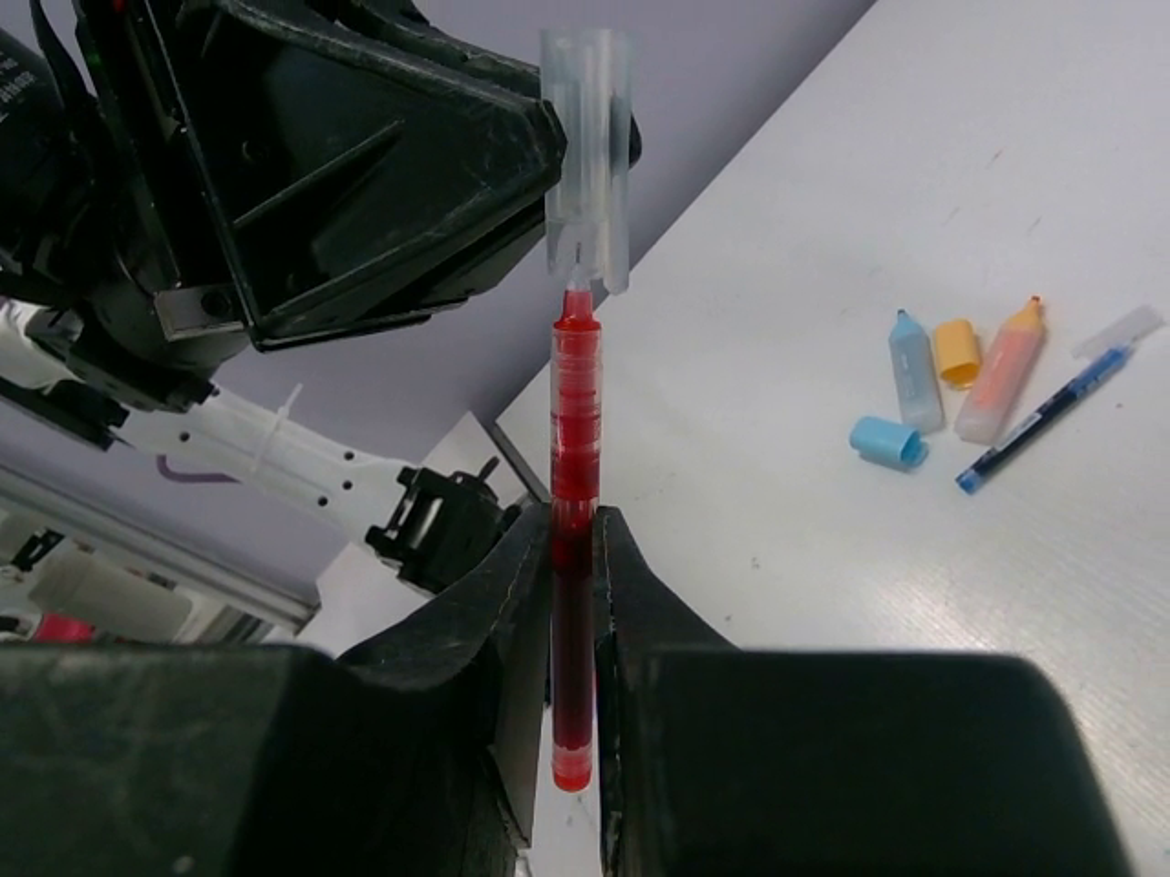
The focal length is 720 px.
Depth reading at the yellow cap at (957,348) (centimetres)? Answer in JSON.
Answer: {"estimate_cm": 44.6}
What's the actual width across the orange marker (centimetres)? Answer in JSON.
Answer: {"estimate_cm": 2.5}
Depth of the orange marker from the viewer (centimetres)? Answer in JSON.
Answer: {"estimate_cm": 42.4}
